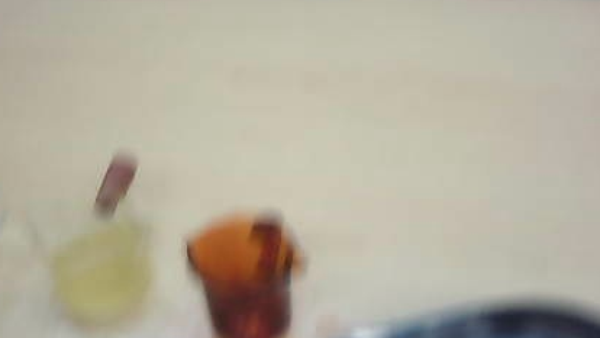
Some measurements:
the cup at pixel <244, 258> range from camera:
0.39 metres
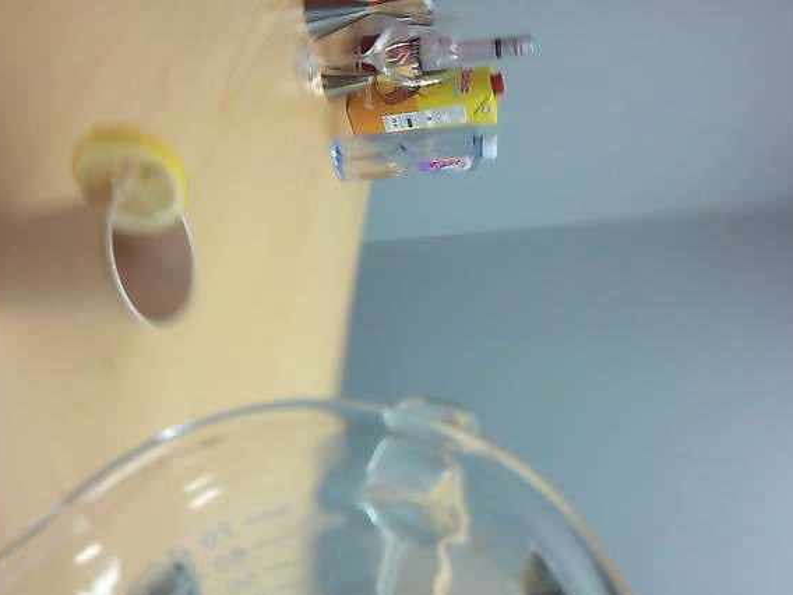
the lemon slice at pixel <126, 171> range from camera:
0.31 metres
